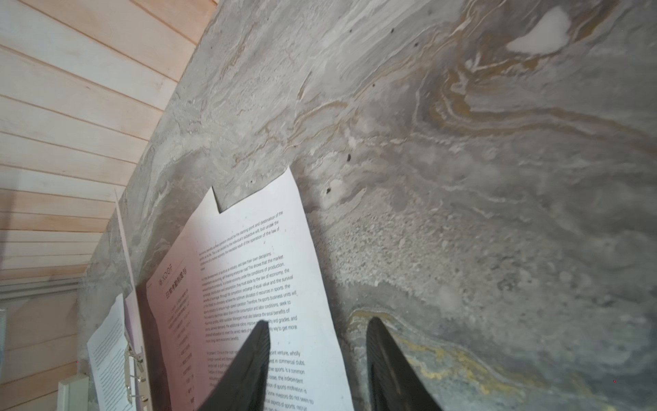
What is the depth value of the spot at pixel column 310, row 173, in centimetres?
18.5 centimetres from the camera.
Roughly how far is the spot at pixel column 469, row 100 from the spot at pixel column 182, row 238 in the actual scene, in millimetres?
Around 329 millimetres, point to point.
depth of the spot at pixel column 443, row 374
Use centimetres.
About 11.9 centimetres from the camera.
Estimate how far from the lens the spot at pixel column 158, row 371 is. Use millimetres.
I'd say 314 millimetres.
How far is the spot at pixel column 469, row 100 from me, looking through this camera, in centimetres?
Somewhere near 12.2 centimetres.
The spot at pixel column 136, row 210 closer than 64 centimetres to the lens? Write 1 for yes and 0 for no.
1
